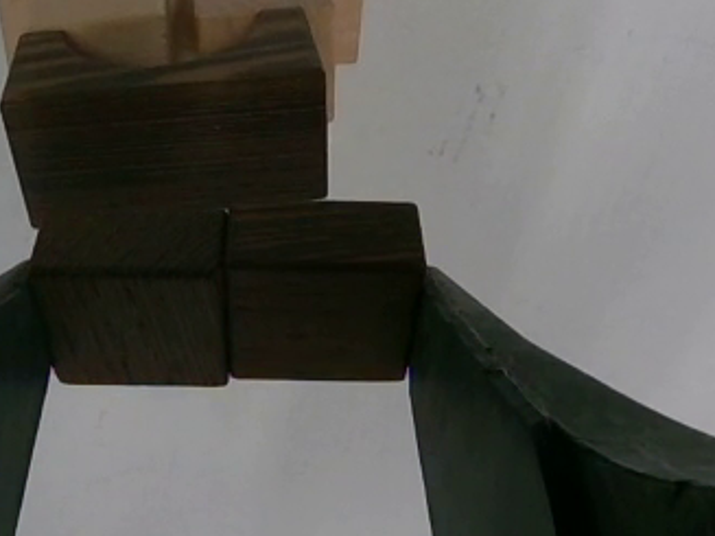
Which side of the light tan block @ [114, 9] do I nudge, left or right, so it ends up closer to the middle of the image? left
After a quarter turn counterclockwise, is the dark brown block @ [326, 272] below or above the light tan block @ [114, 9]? above
